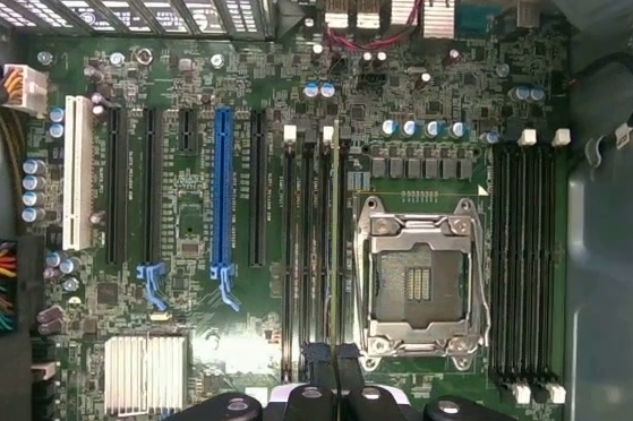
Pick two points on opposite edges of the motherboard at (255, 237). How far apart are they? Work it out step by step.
Actual size ≈ 30.6 cm
Endpoints: (47, 244), (564, 227)
Size in the image = √((564 − 47)² + (244 − 227)²) = 517 px
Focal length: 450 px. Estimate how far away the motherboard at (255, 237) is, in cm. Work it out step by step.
Distance = focal length × actual size / size in the image = 450 × 30.6 / 517 = 26.6 cm
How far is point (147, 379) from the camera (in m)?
0.253
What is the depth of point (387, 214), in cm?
26.2
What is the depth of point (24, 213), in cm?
25.0
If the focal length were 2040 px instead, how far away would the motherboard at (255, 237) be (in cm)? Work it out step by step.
Distance = focal length × actual size / size in the image = 2040 × 30.6 / 517 = 120.7 cm
